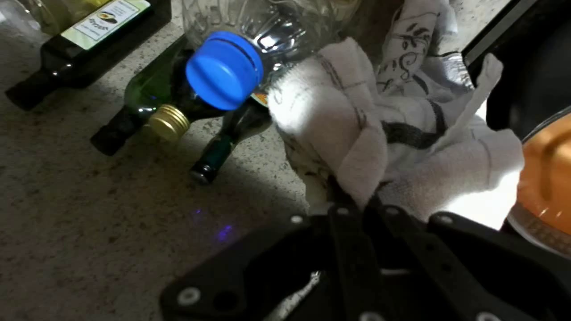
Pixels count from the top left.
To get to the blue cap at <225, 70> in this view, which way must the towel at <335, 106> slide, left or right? Left
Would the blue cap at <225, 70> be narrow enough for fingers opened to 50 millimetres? Yes
